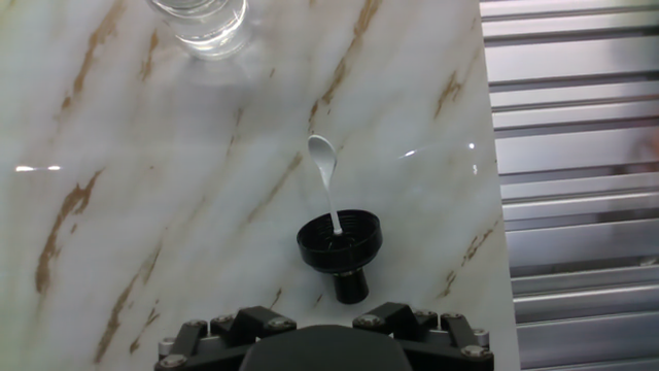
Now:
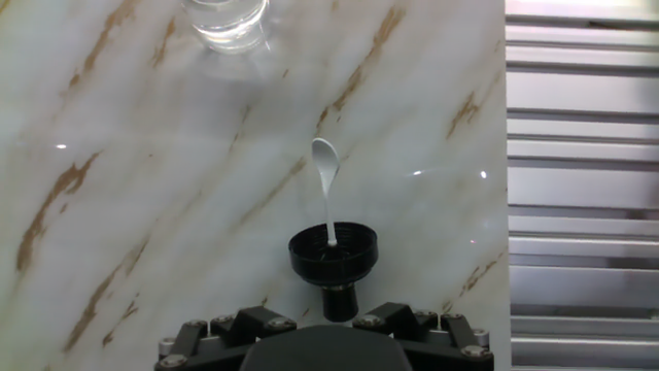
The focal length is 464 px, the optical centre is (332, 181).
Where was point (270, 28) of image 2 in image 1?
[251, 30]
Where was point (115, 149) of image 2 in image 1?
[116, 166]
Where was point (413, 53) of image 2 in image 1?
[393, 38]
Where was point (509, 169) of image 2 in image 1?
[496, 141]
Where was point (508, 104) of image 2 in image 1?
[490, 79]
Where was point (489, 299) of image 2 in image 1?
[489, 265]
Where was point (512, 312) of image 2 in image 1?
[512, 275]
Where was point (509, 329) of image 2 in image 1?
[510, 291]
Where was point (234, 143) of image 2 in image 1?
[231, 146]
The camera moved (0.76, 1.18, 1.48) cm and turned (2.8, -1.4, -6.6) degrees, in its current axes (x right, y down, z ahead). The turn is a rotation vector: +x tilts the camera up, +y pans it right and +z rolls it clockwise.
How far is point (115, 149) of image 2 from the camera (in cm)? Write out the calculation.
Match in image 1: (116, 166)
Lens distortion: small
Corrected for the turn = (116, 166) rotated by (-2.8, 1.4, 6.6) degrees = (132, 165)
Parallax in x = 132 − 115 = 17 px
Pixels from centre = 132 − 332 = -200 px
Depth = (focal length × move right − pixels from centre × move ahead) / parallax = (464 × 0.76 − (-200) × 1.48) / 17 = (352.64 − (-296)) / 17 = 648.64 / 17 = 38.2 cm
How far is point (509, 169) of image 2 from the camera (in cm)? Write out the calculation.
Match in image 1: (496, 141)
Lens distortion: small
Corrected for the turn = (496, 141) rotated by (-2.8, 1.4, 6.6) degrees = (511, 183)
Parallax in y = 183 − 169 = 14 px
Pixels from centre = 183 − 181 = 2 px
Depth = (focal length × move down − pixels from centre × move ahead) / parallax = (464 × 1.18 − 2 × 1.48) / 14 = (547.52 − 2.96) / 14 = 544.56 / 14 = 38.9 cm
